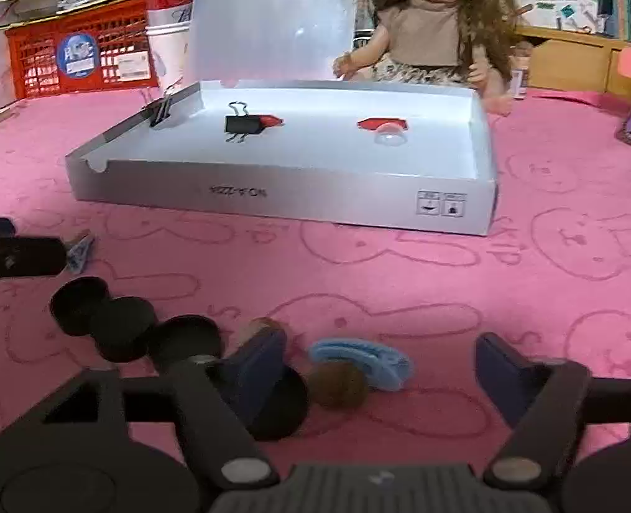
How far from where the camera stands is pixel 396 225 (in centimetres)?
26.4

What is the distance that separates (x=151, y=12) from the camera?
0.530 m

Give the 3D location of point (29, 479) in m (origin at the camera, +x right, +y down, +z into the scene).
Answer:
(-0.042, 0.032, 0.052)

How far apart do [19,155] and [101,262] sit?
299mm

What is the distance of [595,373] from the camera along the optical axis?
0.542ft

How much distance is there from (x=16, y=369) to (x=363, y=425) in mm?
164

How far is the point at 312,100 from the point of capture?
45.7 centimetres

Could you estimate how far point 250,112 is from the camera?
46.9 cm

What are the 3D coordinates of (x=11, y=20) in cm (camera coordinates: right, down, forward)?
(-59.8, -42.1, 65.2)

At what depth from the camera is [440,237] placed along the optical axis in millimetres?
260

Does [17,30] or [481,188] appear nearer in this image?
[481,188]

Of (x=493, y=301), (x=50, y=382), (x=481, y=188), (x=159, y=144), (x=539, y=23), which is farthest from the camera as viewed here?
(x=539, y=23)

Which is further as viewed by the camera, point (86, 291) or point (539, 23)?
point (539, 23)

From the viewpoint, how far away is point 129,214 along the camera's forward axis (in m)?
0.300

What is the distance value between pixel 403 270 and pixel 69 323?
0.171 metres

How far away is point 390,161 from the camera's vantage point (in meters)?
0.346

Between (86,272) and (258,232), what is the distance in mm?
106

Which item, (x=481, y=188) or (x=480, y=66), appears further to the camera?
(x=480, y=66)

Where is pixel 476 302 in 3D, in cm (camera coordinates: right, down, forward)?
(7.6, 2.3, 21.2)

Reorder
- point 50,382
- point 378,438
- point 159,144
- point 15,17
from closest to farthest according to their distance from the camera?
1. point 378,438
2. point 50,382
3. point 159,144
4. point 15,17

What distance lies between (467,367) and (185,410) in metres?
0.135

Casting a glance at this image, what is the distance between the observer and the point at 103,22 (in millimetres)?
618

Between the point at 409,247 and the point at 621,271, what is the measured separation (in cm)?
12.5
